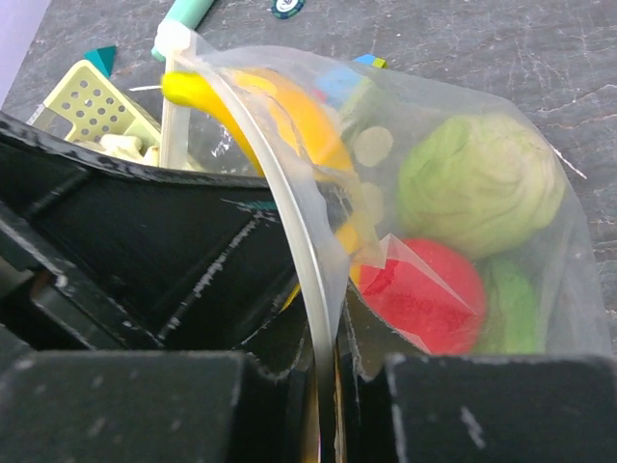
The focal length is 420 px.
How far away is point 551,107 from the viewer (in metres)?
0.30

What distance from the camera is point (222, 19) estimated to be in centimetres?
48.6

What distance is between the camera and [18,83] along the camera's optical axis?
63.2cm

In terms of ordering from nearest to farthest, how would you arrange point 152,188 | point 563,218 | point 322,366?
point 322,366 → point 152,188 → point 563,218

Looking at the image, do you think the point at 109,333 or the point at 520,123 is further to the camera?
the point at 520,123

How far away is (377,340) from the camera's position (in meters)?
0.09

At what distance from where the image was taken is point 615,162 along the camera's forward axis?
0.910ft

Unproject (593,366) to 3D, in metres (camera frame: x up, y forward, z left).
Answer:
(-0.011, 0.033, -0.023)

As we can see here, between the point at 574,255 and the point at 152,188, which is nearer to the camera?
the point at 152,188

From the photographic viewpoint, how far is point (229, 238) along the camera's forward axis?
0.12 metres

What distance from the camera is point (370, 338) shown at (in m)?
0.09

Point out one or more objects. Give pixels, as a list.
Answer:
- red tomato (428, 294)
- pale green cabbage (480, 178)

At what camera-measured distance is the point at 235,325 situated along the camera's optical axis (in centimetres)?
11.8

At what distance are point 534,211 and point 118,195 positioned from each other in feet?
0.91

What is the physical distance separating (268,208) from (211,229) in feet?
0.07

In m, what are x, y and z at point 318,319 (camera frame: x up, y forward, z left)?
(-0.020, 0.096, -0.002)

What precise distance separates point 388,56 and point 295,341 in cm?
35.4

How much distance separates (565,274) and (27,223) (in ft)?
0.98
